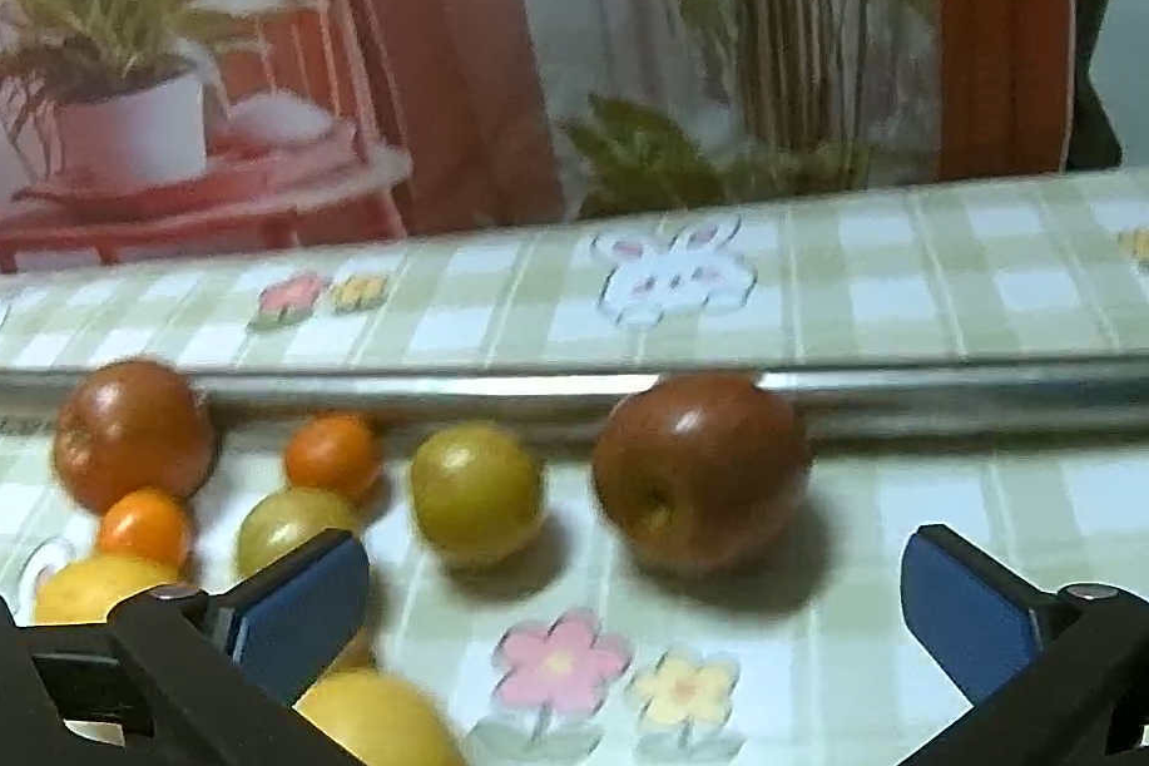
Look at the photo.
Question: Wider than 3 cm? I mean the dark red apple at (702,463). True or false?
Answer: True

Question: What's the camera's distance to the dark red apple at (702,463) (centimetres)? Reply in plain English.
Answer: The depth of the dark red apple at (702,463) is 26.4 cm.

